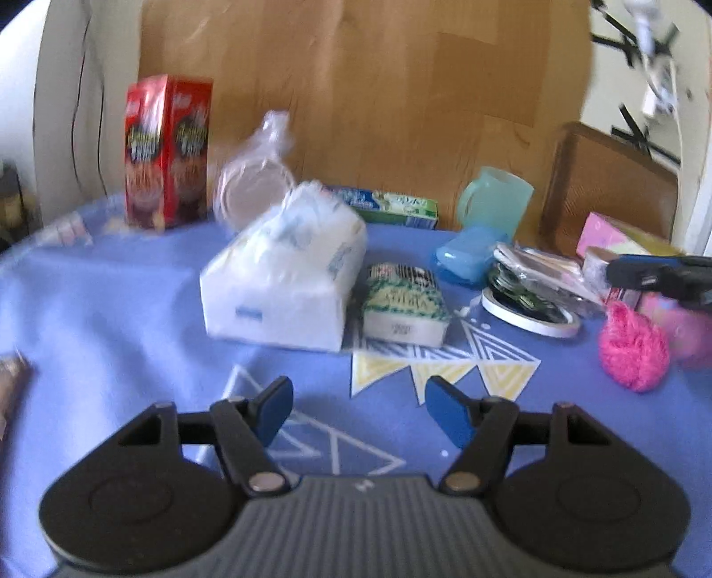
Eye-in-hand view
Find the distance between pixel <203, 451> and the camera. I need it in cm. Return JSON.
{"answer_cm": 12.0}

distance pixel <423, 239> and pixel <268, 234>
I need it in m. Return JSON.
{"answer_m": 0.265}

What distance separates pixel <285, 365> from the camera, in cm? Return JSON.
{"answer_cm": 18.4}

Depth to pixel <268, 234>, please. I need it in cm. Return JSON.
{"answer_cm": 17.5}

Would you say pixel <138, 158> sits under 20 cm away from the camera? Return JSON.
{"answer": false}

